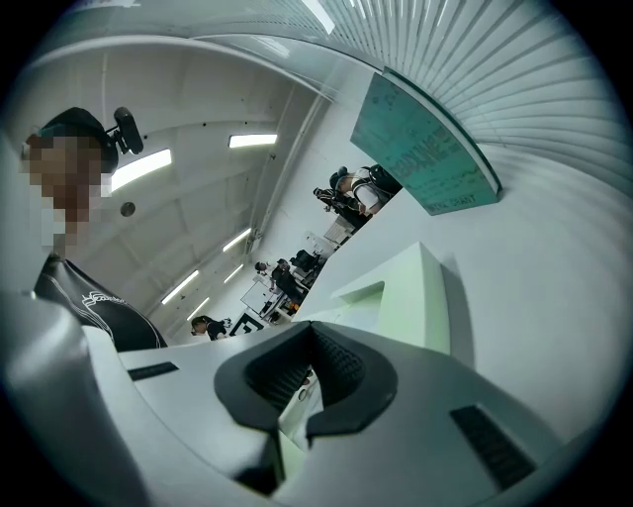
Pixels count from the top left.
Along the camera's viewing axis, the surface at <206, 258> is 455cm out.
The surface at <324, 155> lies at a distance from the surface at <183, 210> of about 393cm.
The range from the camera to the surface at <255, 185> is 476cm.
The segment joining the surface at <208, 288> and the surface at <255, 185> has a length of 466cm.
